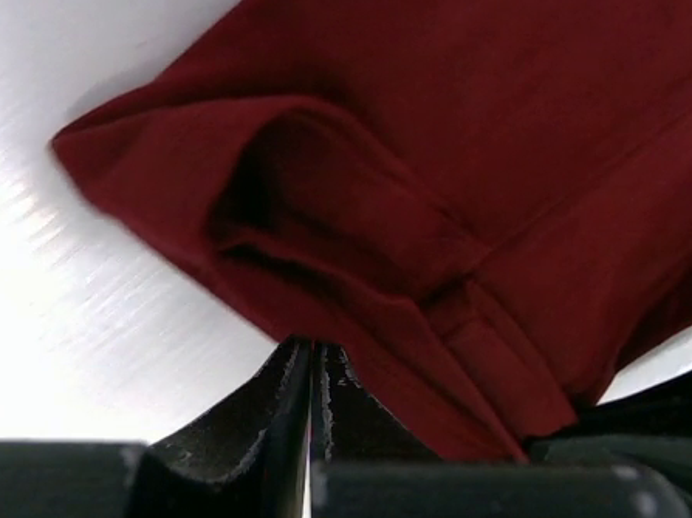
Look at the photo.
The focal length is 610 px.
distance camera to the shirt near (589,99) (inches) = 7
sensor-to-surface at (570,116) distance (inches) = 7
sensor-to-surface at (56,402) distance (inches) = 7
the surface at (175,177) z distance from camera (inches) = 5
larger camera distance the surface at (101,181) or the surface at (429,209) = surface at (429,209)
